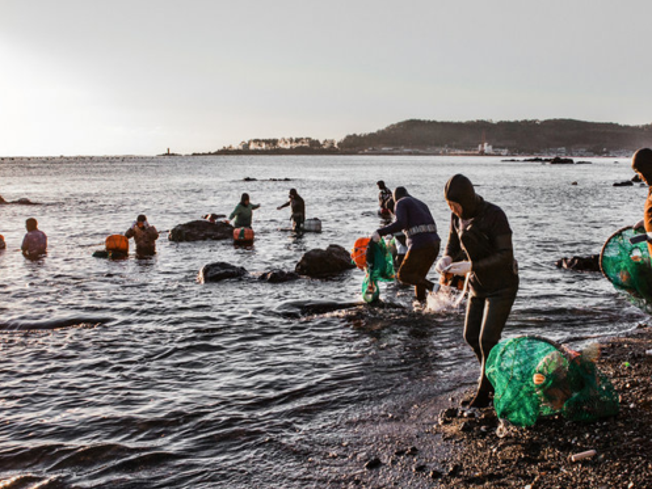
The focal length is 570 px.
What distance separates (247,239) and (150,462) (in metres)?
17.9

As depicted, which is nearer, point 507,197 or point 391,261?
point 391,261

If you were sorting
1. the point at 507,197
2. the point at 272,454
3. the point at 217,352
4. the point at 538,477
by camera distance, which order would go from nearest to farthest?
the point at 538,477 < the point at 272,454 < the point at 217,352 < the point at 507,197

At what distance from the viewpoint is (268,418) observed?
6.89m

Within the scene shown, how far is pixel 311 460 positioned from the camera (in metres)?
5.78

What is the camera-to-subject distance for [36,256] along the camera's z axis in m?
20.0

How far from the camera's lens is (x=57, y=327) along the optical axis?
11.3 meters

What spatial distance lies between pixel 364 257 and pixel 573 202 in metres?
36.3

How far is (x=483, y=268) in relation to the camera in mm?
6379

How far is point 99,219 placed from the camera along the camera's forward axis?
114ft

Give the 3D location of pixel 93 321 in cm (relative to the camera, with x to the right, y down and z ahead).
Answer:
(-484, 161, 1166)

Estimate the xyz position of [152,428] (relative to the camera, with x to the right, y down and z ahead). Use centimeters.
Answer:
(-206, 219, 669)

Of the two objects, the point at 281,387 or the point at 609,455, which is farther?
the point at 281,387

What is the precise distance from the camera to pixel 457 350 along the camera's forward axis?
9297mm

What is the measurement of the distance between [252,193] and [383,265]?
5298cm

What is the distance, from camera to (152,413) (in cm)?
710

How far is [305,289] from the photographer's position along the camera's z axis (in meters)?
14.6

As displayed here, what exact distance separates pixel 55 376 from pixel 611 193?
191 ft

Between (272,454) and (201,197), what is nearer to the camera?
(272,454)

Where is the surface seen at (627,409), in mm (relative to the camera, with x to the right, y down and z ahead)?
(3154, 1738, 6197)

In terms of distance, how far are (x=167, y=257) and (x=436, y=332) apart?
12573 millimetres

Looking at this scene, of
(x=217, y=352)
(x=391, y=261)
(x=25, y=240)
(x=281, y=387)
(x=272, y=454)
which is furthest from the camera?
(x=25, y=240)

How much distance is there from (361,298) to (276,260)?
6.84 m
